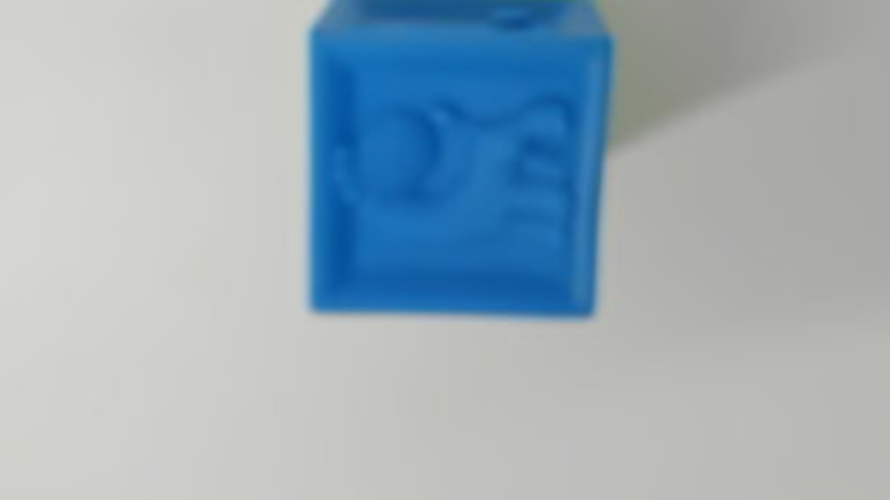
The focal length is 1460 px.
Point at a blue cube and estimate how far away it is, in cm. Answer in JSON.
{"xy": [455, 96], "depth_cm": 26.4}
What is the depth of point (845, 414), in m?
0.387
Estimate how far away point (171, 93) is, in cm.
36.3
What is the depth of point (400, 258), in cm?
27.2
